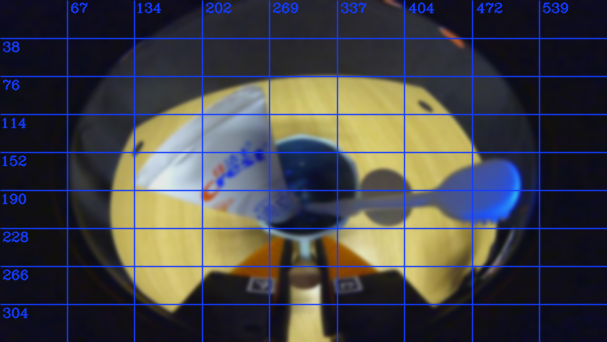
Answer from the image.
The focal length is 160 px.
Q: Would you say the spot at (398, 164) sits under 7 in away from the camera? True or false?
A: false
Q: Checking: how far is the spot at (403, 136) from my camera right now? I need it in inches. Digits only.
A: 11.2
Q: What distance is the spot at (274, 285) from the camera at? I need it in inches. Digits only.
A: 2.4
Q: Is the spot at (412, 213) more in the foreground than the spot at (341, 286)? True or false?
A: false
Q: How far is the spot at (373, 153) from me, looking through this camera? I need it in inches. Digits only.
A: 10.4
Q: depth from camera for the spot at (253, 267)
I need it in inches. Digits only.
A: 3.1
